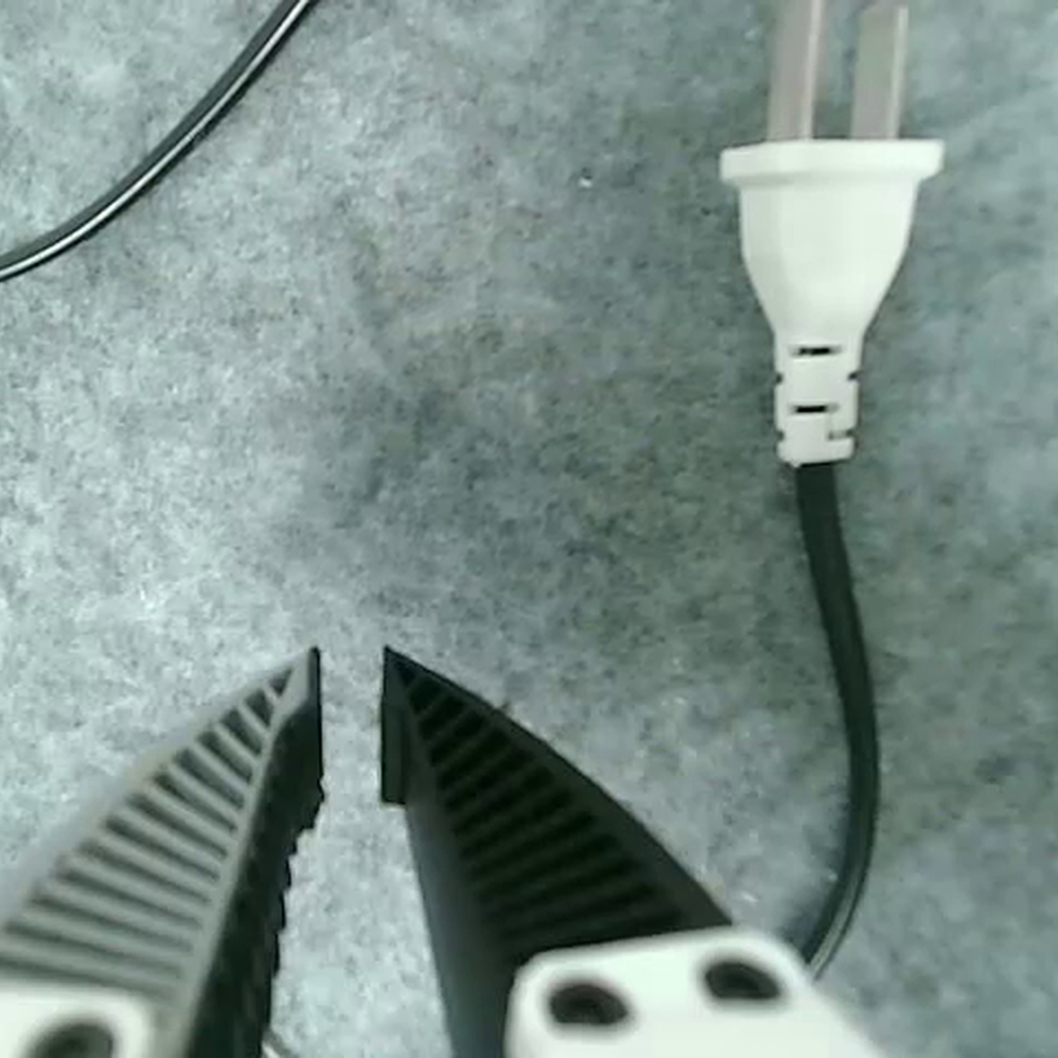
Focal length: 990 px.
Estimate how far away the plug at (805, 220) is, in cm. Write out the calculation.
Real size ≈ 2.0 cm
Edge pixels: (742, 200), (904, 251)
Apparent size = √((904 − 742)² + (251 − 200)²) = 170 px
Distance = focal length × real size ÷ apparent size = 990 × 2.0 ÷ 170 = 11.6 cm
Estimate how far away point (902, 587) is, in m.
0.129
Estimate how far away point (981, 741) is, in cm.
12.7
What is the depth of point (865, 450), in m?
0.129
